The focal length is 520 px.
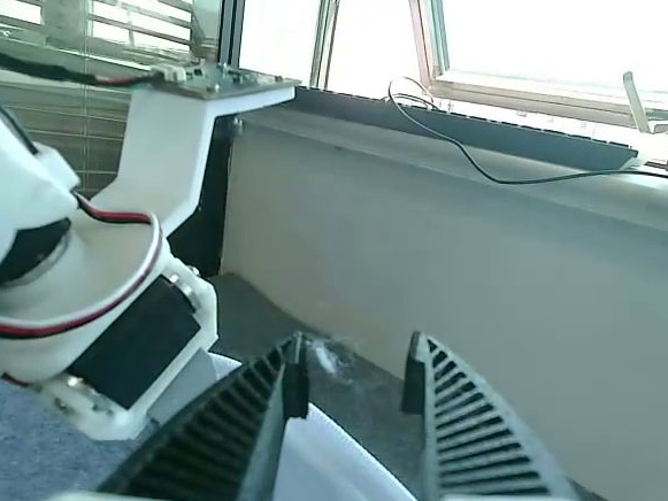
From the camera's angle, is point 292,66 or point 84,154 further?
point 292,66

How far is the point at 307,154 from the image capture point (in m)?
0.640

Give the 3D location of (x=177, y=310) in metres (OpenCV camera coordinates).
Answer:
(-0.045, 0.017, 0.150)

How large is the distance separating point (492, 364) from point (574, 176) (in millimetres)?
203

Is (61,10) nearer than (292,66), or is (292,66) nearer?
(61,10)

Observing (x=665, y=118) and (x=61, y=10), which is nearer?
(x=61, y=10)

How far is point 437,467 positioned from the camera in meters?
0.083

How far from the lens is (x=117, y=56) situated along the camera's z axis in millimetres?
665

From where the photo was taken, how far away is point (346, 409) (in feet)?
1.700

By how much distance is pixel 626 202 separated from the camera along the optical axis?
1.214 feet

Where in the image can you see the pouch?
(335, 479)

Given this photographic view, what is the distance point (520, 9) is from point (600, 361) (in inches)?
23.36

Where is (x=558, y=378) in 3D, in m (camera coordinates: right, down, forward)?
(0.200, 0.114, 0.458)

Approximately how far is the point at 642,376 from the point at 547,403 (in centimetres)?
8.7

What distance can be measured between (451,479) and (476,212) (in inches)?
16.98

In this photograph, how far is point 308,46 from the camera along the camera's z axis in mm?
775

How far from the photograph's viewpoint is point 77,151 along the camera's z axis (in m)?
0.652

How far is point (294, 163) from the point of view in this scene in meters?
0.659
